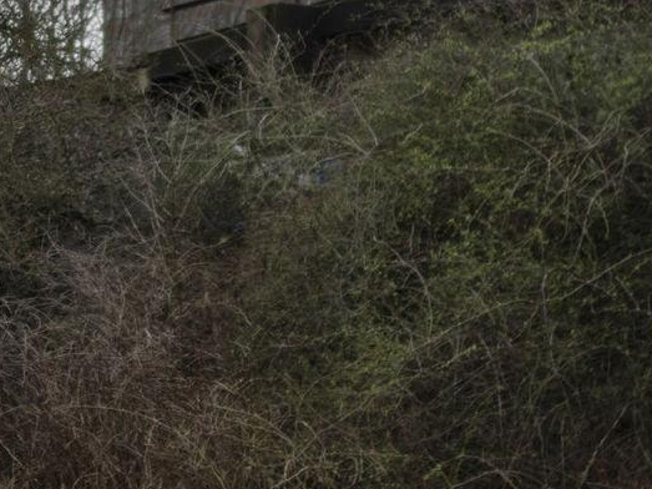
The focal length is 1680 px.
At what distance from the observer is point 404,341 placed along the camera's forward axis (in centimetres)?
1169

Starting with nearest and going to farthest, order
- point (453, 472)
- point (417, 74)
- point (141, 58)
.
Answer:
1. point (453, 472)
2. point (417, 74)
3. point (141, 58)

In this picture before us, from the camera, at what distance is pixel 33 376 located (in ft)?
41.4

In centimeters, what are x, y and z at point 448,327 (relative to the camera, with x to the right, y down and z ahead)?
(78, 54, 1147)

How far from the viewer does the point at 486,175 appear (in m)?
12.3

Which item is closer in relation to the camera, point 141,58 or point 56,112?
point 56,112

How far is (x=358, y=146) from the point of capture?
13075 mm

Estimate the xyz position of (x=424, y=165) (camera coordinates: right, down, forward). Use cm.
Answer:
(69, -58, 1246)

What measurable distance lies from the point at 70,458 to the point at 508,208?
3515mm

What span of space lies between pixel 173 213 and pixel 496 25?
9.78ft

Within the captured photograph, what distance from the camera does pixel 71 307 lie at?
525 inches

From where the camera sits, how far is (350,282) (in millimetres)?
12263

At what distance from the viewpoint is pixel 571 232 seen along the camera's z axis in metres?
11.7

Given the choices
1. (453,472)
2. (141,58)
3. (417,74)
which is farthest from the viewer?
(141,58)

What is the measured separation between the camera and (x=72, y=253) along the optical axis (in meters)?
13.6

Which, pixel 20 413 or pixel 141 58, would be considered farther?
pixel 141 58

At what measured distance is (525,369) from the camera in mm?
11194

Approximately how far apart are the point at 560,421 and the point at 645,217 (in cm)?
160

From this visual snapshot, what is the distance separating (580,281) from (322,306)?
6.21 feet

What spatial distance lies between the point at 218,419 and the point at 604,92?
352 cm

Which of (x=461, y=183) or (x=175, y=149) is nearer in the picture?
(x=461, y=183)

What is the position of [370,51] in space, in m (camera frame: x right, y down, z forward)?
(0.43, -1.95, 17.28)

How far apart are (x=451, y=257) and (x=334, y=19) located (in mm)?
5994
